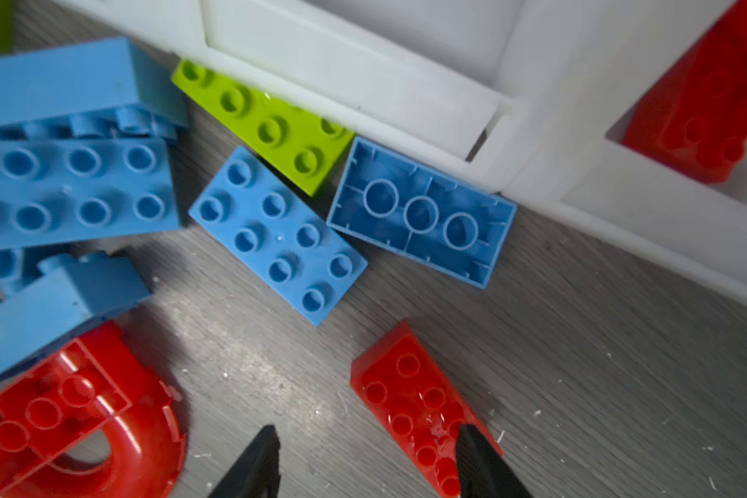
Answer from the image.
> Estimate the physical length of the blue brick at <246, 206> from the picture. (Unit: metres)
about 0.062 metres
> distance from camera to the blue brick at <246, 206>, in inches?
about 4.7 inches
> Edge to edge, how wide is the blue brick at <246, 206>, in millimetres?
about 30 millimetres
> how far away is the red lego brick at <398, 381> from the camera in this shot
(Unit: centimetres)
about 12.7 centimetres
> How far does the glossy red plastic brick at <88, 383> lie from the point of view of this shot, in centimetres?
about 12.2 centimetres
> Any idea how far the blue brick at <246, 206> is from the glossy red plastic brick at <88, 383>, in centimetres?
about 8.8 centimetres
